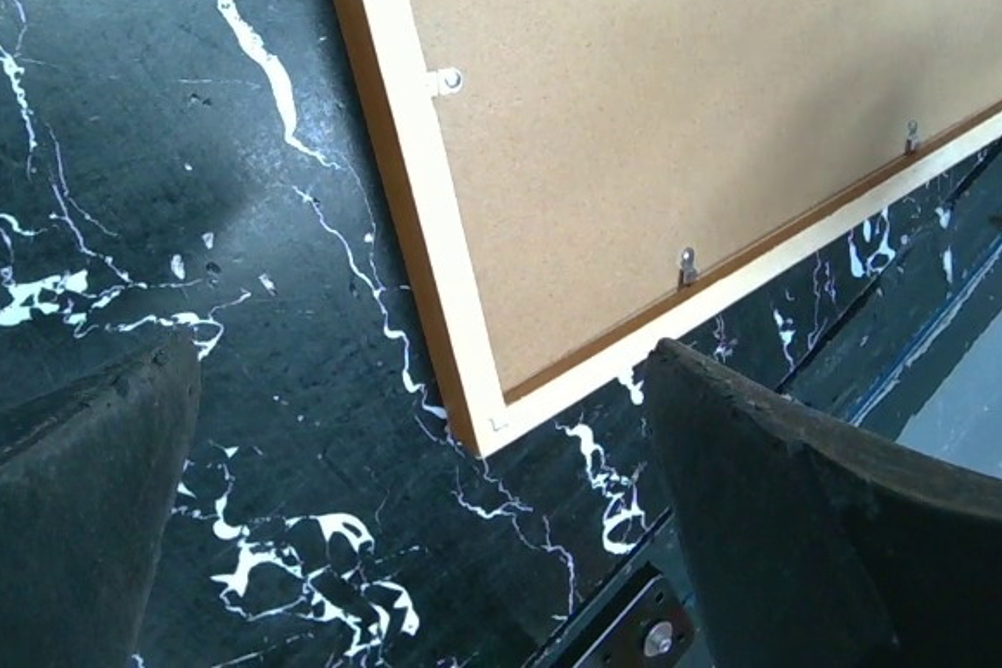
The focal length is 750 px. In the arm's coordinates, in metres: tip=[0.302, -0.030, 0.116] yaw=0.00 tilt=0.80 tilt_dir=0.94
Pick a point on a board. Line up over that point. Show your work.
Board: pixel (667, 28)
Where the gripper would land: (256, 246)
Gap right in the picture ≈ 0.159 m
Gap up in the picture ≈ 0.068 m
Picture right, in the arm's axes = (cos(yaw), sin(yaw)) = (cos(0.00), sin(0.00)) = (1.000, 0.000)
Picture up, in the arm's axes = (-sin(yaw), cos(yaw)) = (0.000, 1.000)
Move = gap right × picture right + gap up × picture up = 0.159 × (1.000, 0.000) + 0.068 × (0.000, 1.000) = (0.159, 0.068) m
Goal = tip + move = (0.302, -0.030) + (0.159, 0.068) = (0.461, 0.038) m
Length of the move = √(0.159² + 0.068²) = 0.173 m
Lined up to begin with (within 0.02 m)? 0.173 ≥ 0.02, so no
